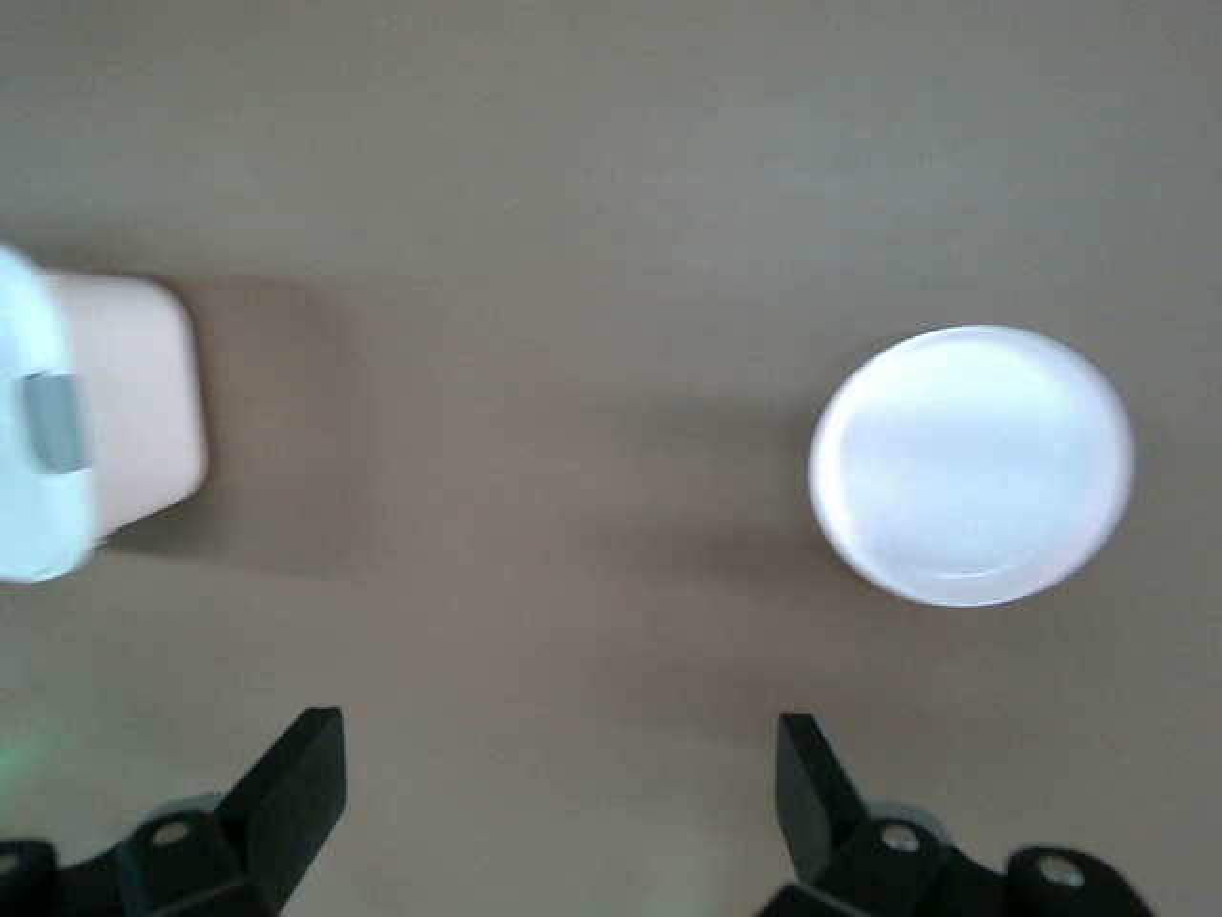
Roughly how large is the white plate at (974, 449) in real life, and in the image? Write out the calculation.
True size ≈ 20.0 cm
Edge pixels: (810, 465), (1133, 465)
Size in pixels = 1133 - 810 = 323 px
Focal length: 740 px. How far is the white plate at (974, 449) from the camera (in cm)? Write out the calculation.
Depth = focal length * true size / size in pixels = 740 * 20.0 / 323 = 45.8 cm
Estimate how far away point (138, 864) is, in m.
0.100
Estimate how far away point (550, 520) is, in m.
0.578
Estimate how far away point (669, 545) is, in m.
0.557
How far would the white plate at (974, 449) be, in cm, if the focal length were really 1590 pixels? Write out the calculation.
Depth = focal length * true size / size in pixels = 1590 * 20.0 / 323 = 98.5 cm
